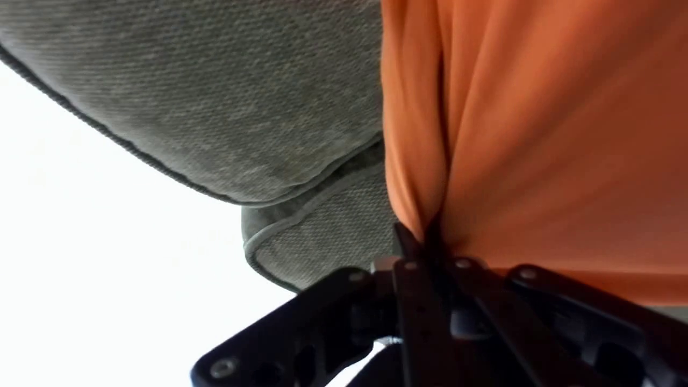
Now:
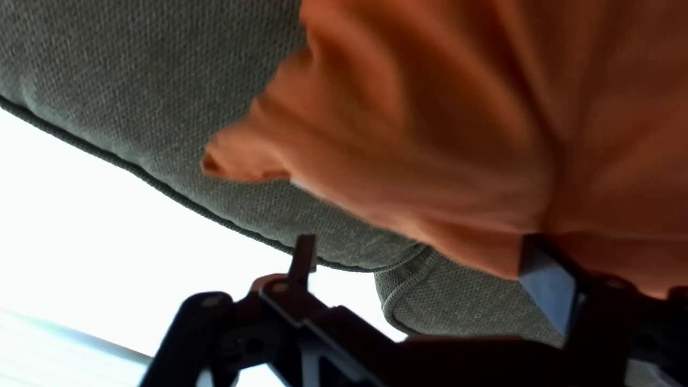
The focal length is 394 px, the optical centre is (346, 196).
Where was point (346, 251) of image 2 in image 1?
[218, 176]
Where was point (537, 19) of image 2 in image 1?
out of view
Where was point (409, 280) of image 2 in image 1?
[281, 222]
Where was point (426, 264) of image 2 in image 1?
[304, 208]
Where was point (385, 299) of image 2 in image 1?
[248, 238]
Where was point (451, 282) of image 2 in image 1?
[325, 231]
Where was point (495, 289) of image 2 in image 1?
[367, 245]
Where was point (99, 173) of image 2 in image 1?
out of view
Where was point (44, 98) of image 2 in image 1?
out of view
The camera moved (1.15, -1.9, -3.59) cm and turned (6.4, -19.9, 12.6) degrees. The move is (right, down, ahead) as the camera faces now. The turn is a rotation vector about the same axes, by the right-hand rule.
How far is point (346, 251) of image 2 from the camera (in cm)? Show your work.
Same point in image 1: (218, 176)
Lens distortion: small
Without the rotation = (218, 176) rotated by (-6.4, 19.9, -12.6) degrees = (362, 232)
Parallax in y = 232 − 251 = -19 px
Pixels from centre = 232 − 196 = 36 px
Depth = (focal length × move down − pixels from centre × move ahead) / parallax = (394 × (-1.9) − 36 × (-3.59)) / (-19) = (-748.6 − (-129.24)) / (-19) = -619.36 / (-19) = 32.6 cm
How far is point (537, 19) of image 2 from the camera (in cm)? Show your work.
Same point in image 1: out of view, so can't triangulate
Estimated depth ≈ 12.2 cm
